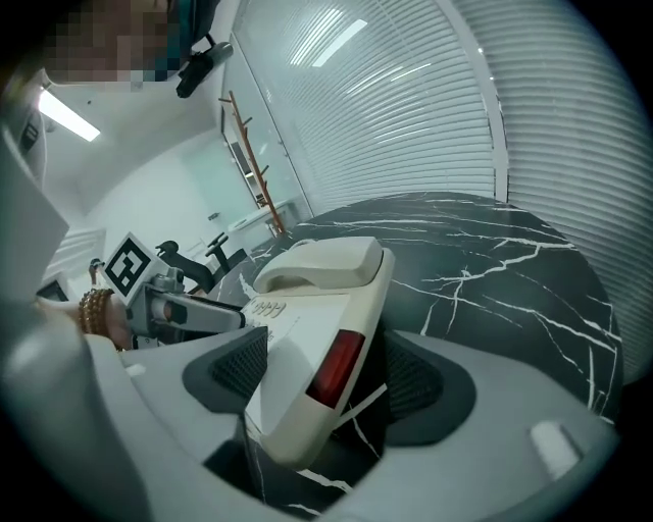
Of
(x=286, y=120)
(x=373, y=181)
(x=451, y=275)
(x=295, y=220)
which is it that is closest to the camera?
(x=451, y=275)

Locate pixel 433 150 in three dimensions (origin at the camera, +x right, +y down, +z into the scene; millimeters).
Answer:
(358, -355, 383)

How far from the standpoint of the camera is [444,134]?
1.063ft

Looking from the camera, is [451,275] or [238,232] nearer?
[451,275]

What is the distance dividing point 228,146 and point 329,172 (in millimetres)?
2978

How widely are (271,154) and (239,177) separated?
2.06m

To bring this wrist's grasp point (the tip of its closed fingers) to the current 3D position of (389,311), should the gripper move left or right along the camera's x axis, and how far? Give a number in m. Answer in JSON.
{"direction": "right", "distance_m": 0.085}

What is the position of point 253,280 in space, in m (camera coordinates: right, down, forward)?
(-0.173, 0.056, 0.353)

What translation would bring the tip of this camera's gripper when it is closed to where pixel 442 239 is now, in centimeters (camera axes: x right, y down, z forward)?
(22.0, -8.7, 13.1)

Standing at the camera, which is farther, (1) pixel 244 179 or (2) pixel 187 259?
(1) pixel 244 179

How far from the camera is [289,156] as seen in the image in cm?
99.6

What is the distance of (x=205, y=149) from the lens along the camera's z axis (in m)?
2.12

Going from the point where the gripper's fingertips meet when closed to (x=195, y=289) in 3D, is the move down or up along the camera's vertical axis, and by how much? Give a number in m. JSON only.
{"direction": "down", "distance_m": 0.586}

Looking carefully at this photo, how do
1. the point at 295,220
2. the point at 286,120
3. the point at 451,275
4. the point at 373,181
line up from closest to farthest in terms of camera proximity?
1. the point at 451,275
2. the point at 373,181
3. the point at 286,120
4. the point at 295,220

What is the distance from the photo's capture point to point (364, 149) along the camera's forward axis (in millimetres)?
571

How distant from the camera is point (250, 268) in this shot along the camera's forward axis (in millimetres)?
423

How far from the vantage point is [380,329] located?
15.7cm

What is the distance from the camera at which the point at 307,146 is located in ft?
2.63

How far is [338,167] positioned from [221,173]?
289.1 centimetres

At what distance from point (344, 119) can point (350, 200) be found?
0.41 meters

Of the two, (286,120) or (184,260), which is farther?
(184,260)

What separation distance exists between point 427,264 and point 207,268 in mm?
1929

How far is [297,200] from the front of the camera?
4.194 feet

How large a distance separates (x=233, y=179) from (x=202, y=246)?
1435 millimetres

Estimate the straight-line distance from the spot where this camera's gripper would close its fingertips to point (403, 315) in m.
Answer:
0.11

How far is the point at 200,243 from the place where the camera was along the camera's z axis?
99.15 inches

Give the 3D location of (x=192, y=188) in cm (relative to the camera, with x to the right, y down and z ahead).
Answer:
(-246.7, -130.4, 219.9)
